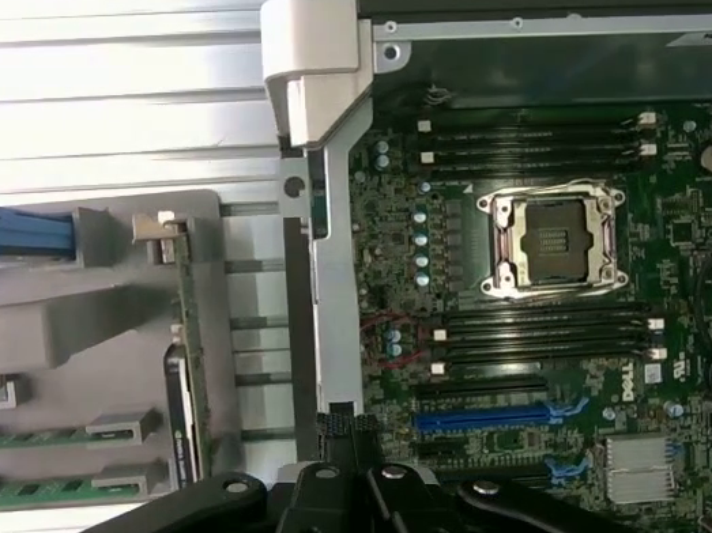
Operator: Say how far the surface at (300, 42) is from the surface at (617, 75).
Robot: 19.9 centimetres
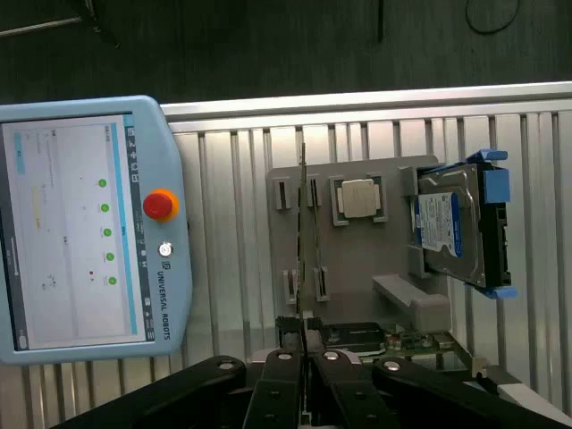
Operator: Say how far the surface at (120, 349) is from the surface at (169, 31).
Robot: 121.6 centimetres
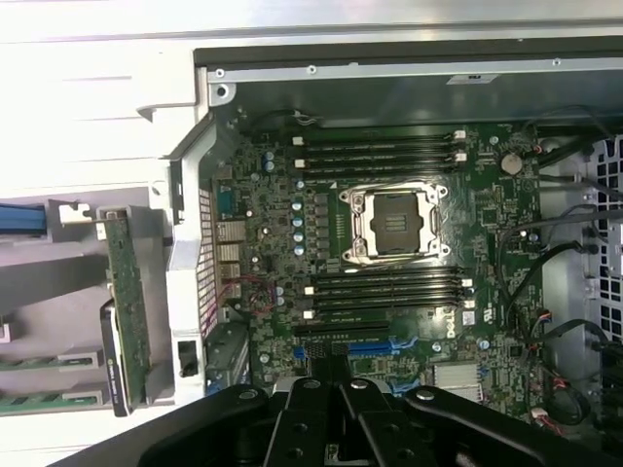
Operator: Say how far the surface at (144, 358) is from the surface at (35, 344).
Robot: 11.8 centimetres
